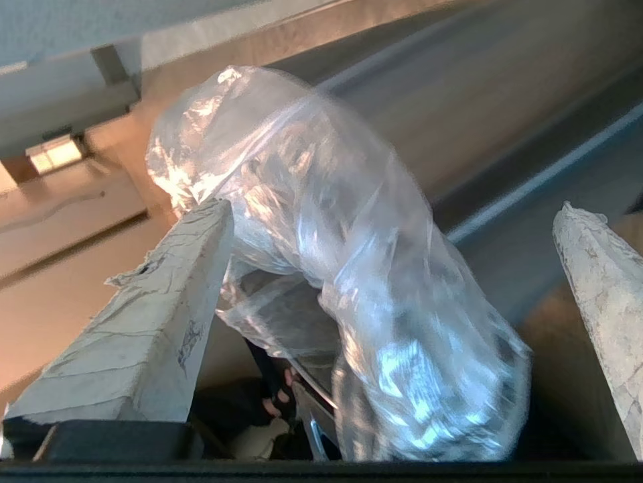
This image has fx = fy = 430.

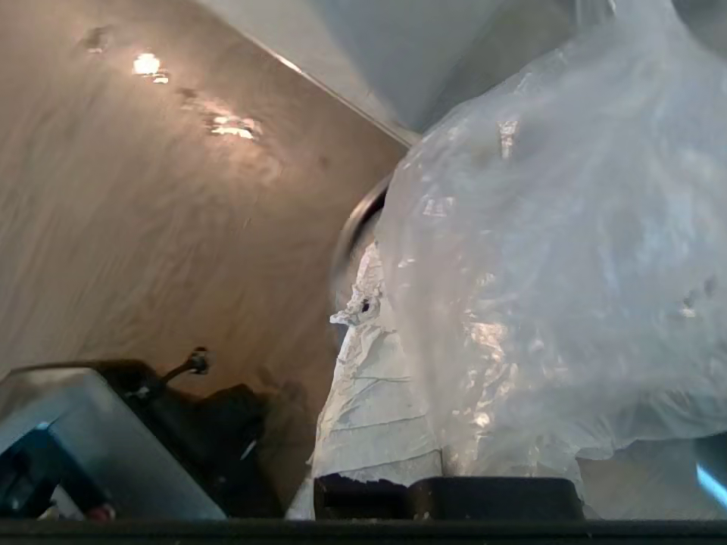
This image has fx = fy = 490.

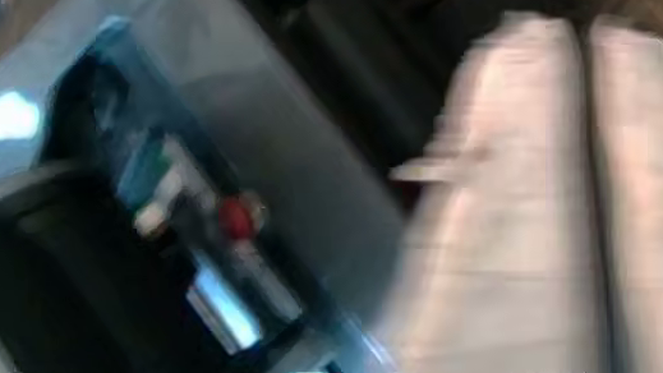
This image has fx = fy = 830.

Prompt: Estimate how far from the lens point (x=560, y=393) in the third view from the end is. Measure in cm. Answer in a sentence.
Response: Measured from the camera, point (x=560, y=393) in the third view from the end is 52.9 cm away.

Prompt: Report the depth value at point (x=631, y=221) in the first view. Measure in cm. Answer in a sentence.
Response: The camera depth at point (x=631, y=221) in the first view is 37.0 cm.

